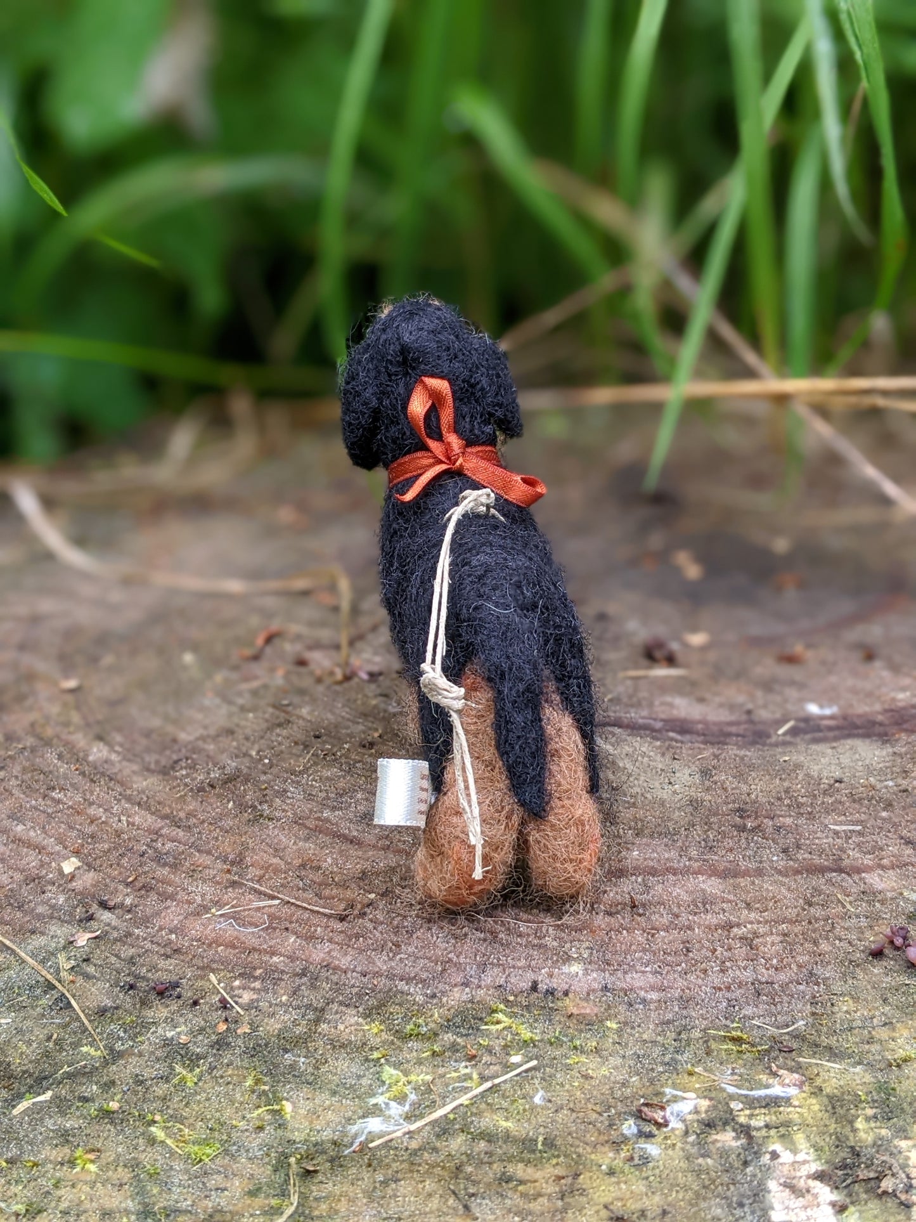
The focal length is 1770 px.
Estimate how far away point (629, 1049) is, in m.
0.227
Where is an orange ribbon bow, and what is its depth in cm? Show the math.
Position in the image: (454, 452)
Edge pixels: (407, 417), (532, 503)
Apparent span = sqrt((532 - 407)^2 + (503 - 417)^2) = 152 px
Real span ≈ 2.3 cm
Depth = focal length * real span / apparent span = 1770 * 2.3 / 152 = 26.8 cm
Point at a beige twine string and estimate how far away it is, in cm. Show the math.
Position in the image: (449, 689)
Edge pixels: (461, 495), (475, 876)
Apparent span = sqrt((475 - 461)^2 + (876 - 495)^2) = 381 px
Real span ≈ 5.2 cm
Depth = focal length * real span / apparent span = 1770 * 5.2 / 381 = 24.2 cm
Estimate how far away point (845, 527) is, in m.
0.378
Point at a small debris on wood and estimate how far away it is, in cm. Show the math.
Position in the image: (452, 1105)
Edge pixels: (369, 1148), (536, 1062)
Apparent span = sqrt((536 - 369)^2 + (1148 - 1062)^2) = 188 px
Real span ≈ 2.3 cm
Depth = focal length * real span / apparent span = 1770 * 2.3 / 188 = 21.7 cm
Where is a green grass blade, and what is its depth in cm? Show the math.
Position in the image: (717, 266)
Edge pixels: (648, 489), (805, 19)
Apparent span = sqrt((805 - 648)^2 + (489 - 19)^2) = 496 px
Real span ≈ 9.6 cm
Depth = focal length * real span / apparent span = 1770 * 9.6 / 496 = 34.3 cm
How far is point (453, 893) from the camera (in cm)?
24.4
